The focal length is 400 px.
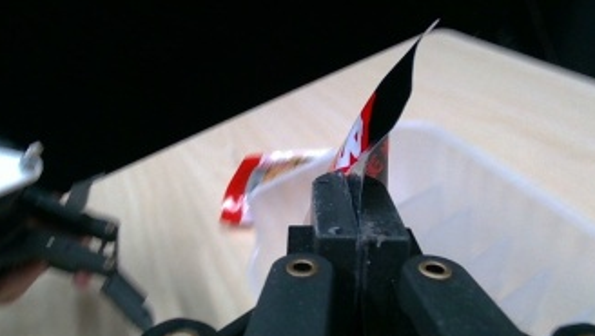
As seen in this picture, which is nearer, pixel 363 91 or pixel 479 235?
pixel 479 235

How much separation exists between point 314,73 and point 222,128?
0.727 metres

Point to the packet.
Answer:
[378,108]

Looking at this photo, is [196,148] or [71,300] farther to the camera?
[196,148]

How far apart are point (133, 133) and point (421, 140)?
92.3 cm

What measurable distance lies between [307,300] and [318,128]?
0.381m

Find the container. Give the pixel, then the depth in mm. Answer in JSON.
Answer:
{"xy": [519, 229], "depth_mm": 207}

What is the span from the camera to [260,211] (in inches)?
9.52

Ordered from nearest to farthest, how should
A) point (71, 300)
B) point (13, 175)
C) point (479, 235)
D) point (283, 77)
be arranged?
point (13, 175) → point (479, 235) → point (71, 300) → point (283, 77)

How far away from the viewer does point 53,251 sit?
0.216m

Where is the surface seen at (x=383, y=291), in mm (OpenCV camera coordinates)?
(17, 24, 76)

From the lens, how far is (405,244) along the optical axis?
0.244 feet

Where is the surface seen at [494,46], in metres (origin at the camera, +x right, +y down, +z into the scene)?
(0.663, -0.409, 1.311)

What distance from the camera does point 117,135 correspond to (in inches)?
39.71

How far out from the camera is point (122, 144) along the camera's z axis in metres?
1.026

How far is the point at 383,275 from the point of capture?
0.075m

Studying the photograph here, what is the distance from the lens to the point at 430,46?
528mm

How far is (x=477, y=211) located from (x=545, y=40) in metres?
1.255

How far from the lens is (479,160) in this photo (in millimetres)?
219
